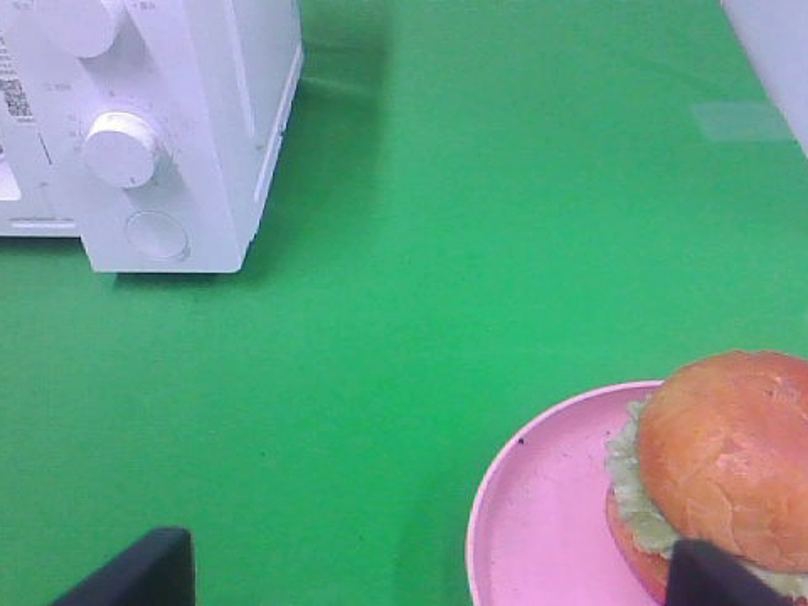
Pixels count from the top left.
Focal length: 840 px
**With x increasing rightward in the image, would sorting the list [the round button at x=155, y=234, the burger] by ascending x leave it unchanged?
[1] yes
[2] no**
[1] yes

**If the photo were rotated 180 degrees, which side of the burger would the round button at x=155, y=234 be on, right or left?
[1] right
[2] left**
[1] right

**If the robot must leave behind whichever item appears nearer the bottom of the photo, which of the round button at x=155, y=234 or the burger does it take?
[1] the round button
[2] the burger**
[1] the round button

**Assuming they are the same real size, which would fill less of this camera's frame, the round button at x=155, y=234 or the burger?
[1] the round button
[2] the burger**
[1] the round button

